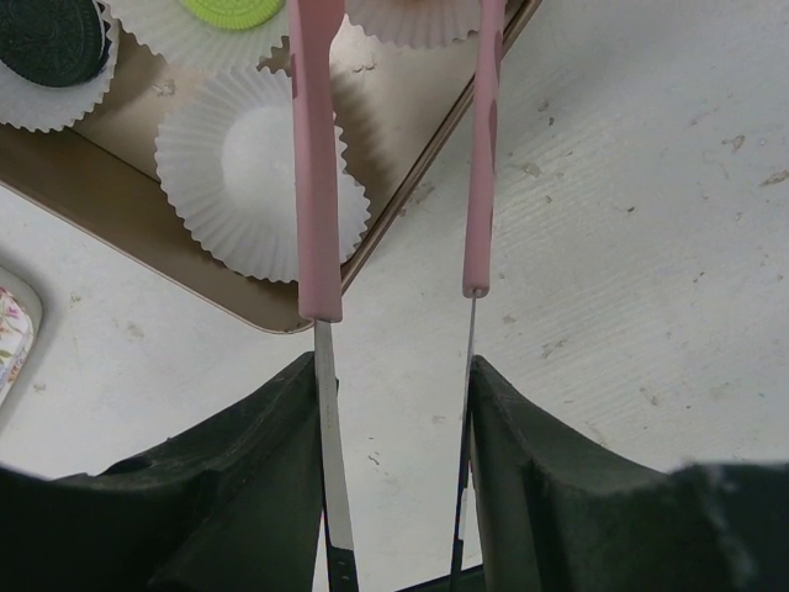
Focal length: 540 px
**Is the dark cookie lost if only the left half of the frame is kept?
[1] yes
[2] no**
[2] no

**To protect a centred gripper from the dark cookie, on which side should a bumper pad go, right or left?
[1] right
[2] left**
[2] left

